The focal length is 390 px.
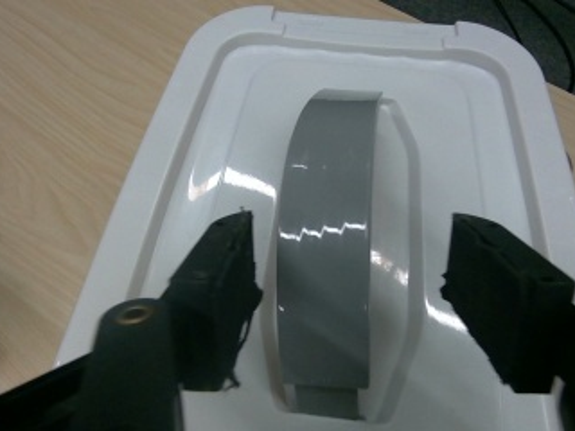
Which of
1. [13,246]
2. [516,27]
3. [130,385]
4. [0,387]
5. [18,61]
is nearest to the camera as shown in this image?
[130,385]

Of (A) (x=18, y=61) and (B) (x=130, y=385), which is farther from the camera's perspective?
(A) (x=18, y=61)

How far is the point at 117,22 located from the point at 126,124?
126mm

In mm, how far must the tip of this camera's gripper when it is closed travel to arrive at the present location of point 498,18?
1459

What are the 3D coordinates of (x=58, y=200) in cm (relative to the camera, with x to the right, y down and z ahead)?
(-18.1, -1.2, 32.2)

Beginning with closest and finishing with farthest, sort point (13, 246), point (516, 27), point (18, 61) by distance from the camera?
1. point (13, 246)
2. point (18, 61)
3. point (516, 27)

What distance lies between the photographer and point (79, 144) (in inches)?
13.43

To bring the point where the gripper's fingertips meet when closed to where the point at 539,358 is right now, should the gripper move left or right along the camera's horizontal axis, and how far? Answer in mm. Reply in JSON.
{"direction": "right", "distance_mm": 30}

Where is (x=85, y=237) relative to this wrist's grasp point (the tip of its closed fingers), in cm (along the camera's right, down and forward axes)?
(-17.1, 0.9, 19.7)

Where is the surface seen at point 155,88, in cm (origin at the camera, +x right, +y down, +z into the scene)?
(-11.8, -11.4, 36.0)

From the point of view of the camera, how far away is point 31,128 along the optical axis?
1.148 ft

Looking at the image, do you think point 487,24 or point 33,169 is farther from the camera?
point 487,24

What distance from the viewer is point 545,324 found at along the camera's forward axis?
68 millimetres

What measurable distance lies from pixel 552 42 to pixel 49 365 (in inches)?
59.04

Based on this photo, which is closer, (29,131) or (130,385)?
(130,385)

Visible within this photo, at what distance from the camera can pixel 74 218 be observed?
315mm

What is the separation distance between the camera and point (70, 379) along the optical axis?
0.07 metres

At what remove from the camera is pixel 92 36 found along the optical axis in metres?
0.39

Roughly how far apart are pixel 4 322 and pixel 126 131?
0.17 metres

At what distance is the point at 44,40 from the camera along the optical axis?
390 mm

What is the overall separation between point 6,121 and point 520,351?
0.42 metres

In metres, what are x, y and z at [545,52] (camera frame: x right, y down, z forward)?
(0.809, -0.511, 1.158)

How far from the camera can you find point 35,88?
367 mm

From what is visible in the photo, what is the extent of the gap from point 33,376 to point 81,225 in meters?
0.11

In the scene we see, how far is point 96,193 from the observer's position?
0.32 meters

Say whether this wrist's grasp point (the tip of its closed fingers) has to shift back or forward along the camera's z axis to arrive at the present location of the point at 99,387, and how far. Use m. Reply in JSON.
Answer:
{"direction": "back", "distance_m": 0.057}

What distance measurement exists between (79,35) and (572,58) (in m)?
1.36
